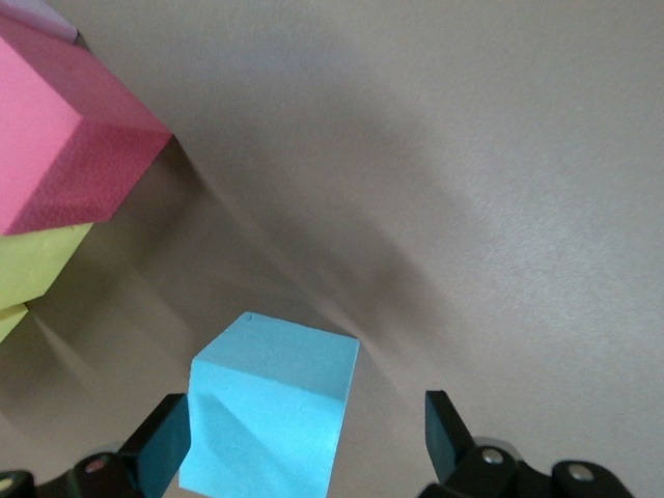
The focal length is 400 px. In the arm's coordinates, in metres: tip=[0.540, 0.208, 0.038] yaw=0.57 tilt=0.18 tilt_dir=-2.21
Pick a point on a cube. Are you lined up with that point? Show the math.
Cube: at (272, 407)
Going straight down, the gripper lands at: (307, 396)
Gap right in the picture ≈ -0.009 m
Gap up in the picture ≈ 0.007 m (measured parallel to the ground, though from here the point appears below the landing spot)
Picture right, in the arm's axes = (cos(yaw), sin(yaw)) = (cos(0.57), sin(0.57)) = (0.842, 0.540)
Picture up, in the arm's axes = (-sin(yaw), cos(yaw)) = (-0.540, 0.842)
Move = gap right · picture right + gap up · picture up = -0.009 · (0.842, 0.540) + 0.007 · (-0.540, 0.842) = (-0.011, 0.001) m
New position = tip + move = (0.540, 0.208) + (-0.011, 0.001) = (0.529, 0.209) m
Distance to move = √((-0.011)² + 0.001²) = 0.011 m
Lined up (within 0.02 m)? 0.011 < 0.02, so yes
